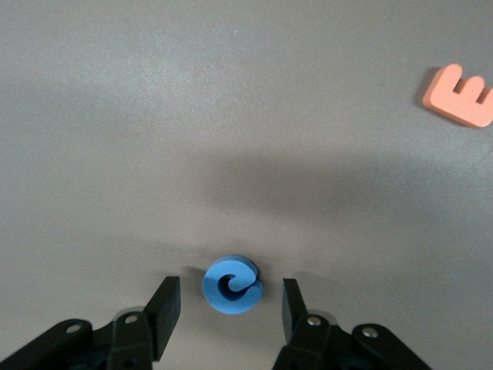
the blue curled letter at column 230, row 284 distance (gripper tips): 1.0 cm.
